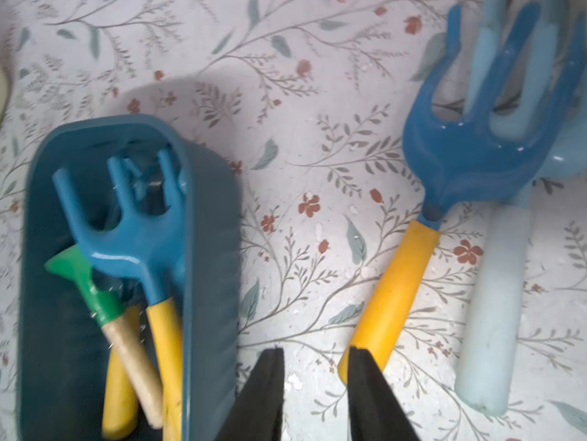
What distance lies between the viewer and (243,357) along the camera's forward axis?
9.45 inches

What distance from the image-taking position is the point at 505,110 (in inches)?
6.31

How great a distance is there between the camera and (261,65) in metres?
0.228

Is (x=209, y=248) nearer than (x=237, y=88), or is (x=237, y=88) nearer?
(x=209, y=248)

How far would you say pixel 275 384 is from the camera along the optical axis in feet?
0.277

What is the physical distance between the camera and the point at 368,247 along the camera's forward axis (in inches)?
7.74

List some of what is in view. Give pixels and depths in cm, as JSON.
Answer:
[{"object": "dark teal plastic storage box", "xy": [211, 260], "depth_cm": 19.1}, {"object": "floral-printed mat", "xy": [308, 78], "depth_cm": 21.2}, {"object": "blue rake", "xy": [466, 156], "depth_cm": 15.1}]

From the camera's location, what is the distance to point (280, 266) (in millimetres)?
225

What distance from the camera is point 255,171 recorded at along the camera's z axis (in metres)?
0.232

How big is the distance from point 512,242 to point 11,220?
1.652 ft

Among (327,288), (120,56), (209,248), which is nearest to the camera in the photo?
(209,248)

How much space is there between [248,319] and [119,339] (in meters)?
0.095

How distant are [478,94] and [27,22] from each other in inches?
19.39

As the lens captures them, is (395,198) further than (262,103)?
No

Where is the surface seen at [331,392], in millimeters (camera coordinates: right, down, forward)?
(27, 110, 211)

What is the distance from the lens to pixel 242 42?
0.235 m

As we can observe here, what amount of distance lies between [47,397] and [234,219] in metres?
0.198

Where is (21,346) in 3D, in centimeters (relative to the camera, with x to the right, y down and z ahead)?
(-20.1, 8.6, 24.0)
